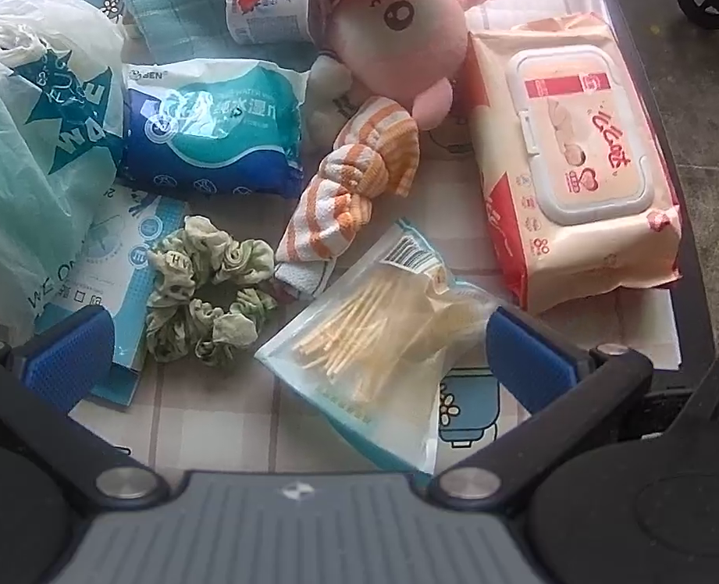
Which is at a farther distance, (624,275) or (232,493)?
(624,275)

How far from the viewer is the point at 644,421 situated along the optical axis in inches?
3.78

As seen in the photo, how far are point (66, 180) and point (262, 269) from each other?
0.13 m

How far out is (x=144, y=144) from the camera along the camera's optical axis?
0.34 metres

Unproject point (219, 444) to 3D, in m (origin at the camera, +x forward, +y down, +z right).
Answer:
(0.321, 0.089, -0.078)

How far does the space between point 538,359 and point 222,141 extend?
26.8cm

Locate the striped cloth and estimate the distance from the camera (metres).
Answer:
(355, 186), 0.316 metres

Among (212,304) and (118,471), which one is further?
(212,304)

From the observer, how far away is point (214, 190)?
1.161ft

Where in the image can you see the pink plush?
[400,30]

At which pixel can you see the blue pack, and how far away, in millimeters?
[212, 137], 338 millimeters

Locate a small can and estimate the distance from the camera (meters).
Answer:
(270, 8), 0.345 meters

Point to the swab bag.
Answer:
(384,331)

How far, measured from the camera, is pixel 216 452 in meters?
0.32

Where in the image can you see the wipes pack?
(574, 160)

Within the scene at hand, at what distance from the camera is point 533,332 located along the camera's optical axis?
0.13 metres

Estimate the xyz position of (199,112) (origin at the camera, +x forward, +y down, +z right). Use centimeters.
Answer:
(34.2, -11.2, -10.0)

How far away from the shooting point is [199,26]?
15.06 inches

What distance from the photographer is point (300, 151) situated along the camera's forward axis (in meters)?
0.36

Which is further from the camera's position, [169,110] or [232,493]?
[169,110]

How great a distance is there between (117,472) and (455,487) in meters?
0.04

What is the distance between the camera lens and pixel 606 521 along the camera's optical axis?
6.1cm

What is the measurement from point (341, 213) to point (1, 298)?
208mm
